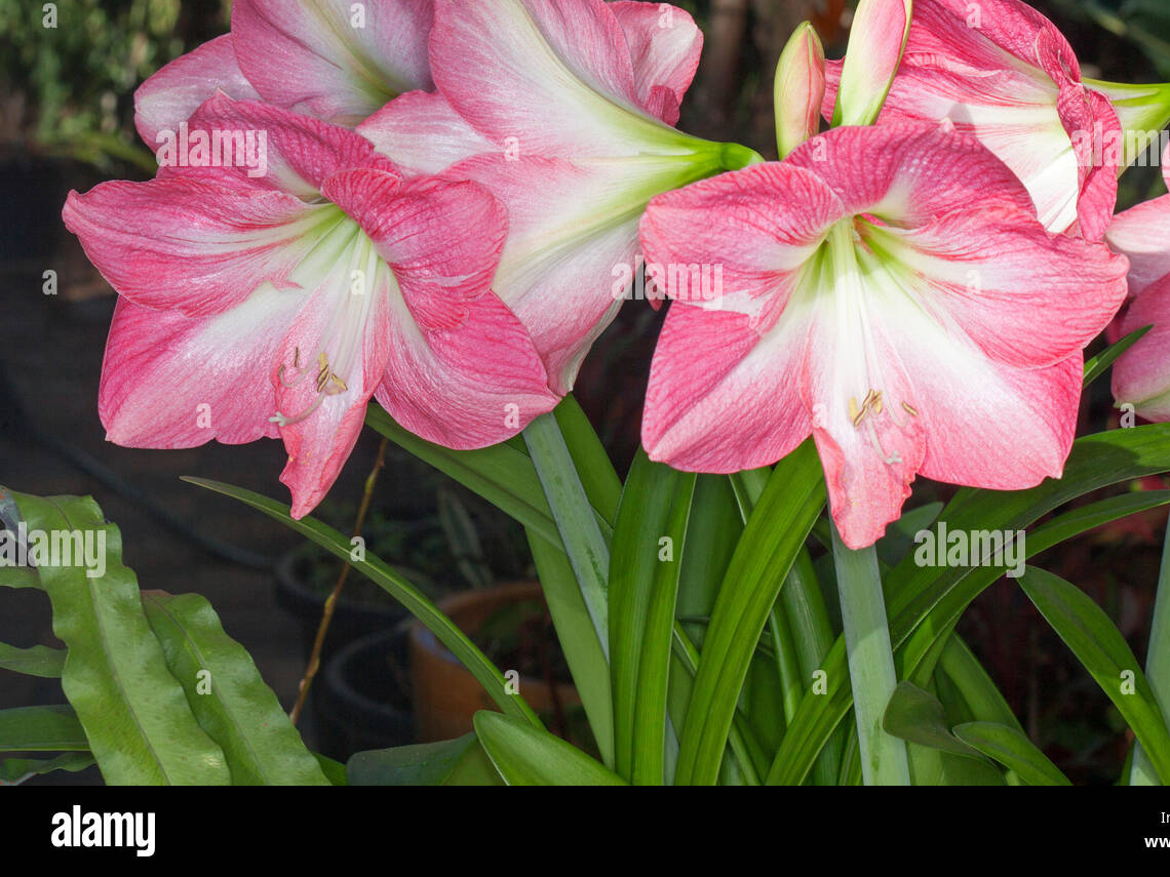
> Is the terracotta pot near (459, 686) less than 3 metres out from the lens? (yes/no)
yes
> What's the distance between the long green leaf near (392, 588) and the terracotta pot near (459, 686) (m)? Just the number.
0.583
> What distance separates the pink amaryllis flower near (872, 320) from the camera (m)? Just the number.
0.661
